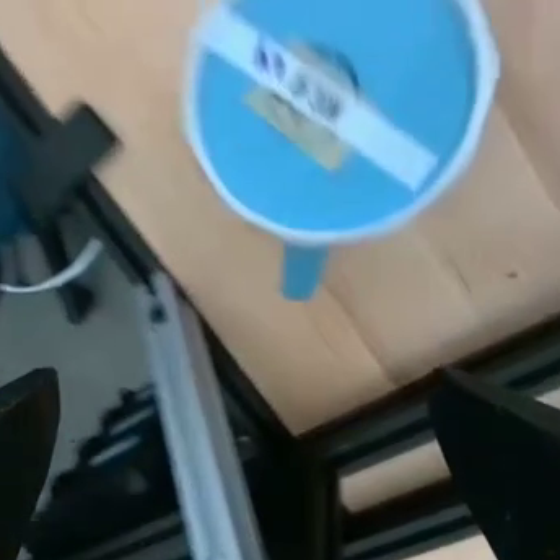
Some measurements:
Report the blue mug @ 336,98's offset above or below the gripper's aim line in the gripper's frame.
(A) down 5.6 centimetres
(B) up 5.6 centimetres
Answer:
(B) up 5.6 centimetres
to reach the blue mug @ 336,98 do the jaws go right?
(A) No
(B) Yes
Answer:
(B) Yes
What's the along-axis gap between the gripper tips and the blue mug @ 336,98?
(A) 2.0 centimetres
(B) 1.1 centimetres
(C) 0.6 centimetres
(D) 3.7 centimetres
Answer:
(D) 3.7 centimetres
